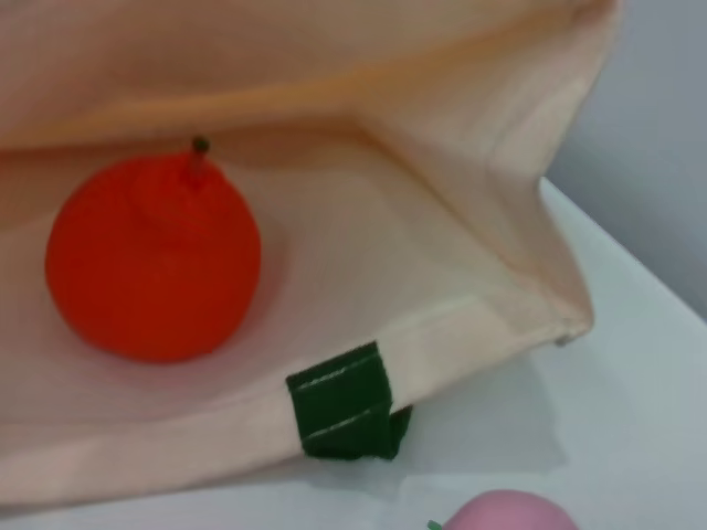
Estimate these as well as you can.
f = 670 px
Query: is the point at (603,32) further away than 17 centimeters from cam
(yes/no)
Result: Yes.
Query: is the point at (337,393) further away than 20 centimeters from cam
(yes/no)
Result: Yes.
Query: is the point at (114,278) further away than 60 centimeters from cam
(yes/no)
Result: No.
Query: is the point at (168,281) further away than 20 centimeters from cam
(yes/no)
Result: Yes.
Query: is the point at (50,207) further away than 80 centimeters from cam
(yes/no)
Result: No.
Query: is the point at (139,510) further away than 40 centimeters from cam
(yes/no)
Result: No.
